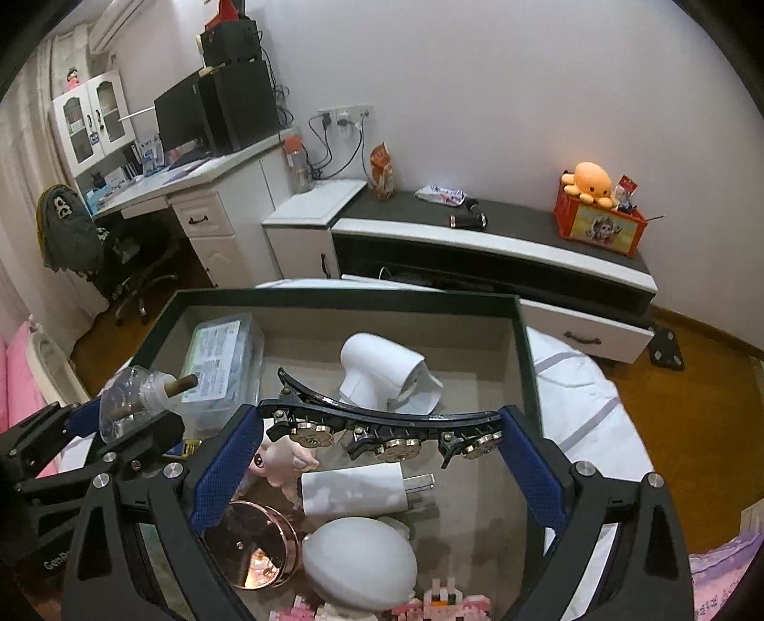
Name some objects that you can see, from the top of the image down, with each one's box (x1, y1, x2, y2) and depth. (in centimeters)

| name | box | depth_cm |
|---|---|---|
| white power adapter | [336, 110, 353, 138] | 97.1 |
| orange octopus plush | [561, 162, 614, 208] | 66.5 |
| clear plastic box | [177, 313, 265, 439] | 19.2 |
| pink toy figurine | [248, 434, 319, 508] | 13.0 |
| rose gold round container | [203, 500, 300, 590] | 9.1 |
| white egg-shaped object | [302, 517, 417, 612] | 7.8 |

